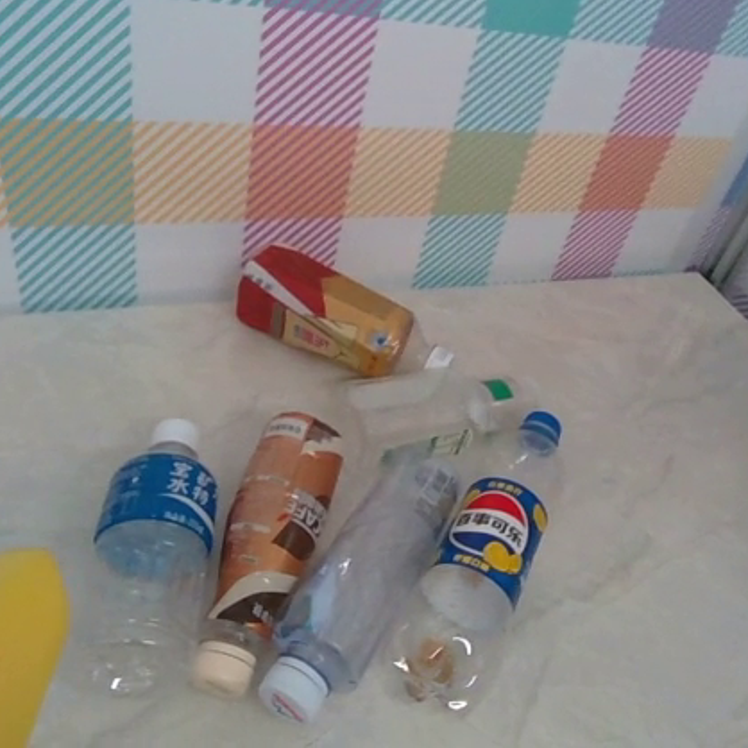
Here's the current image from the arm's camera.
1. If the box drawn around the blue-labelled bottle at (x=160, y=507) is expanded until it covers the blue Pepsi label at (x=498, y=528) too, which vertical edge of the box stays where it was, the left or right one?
left
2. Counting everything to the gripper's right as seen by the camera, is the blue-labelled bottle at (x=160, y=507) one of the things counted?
no
